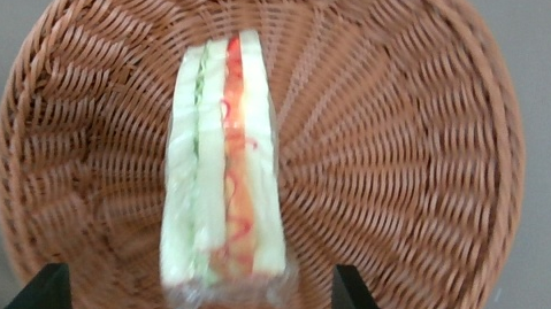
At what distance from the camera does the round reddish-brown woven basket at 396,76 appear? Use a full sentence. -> The camera sees the round reddish-brown woven basket at 396,76 at a depth of 28.1 cm.
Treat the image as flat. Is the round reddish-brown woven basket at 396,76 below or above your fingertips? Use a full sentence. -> The round reddish-brown woven basket at 396,76 appears above the fingertips in the image.
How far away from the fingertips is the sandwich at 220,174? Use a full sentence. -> Measured from the fingertips, the sandwich at 220,174 is 4.6 cm away.
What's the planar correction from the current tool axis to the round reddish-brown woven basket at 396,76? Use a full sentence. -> The gripper should go 11.3 cm to the right and 6.5 cm up.
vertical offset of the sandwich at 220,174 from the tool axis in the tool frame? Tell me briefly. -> Move the gripper 2.7 cm up.
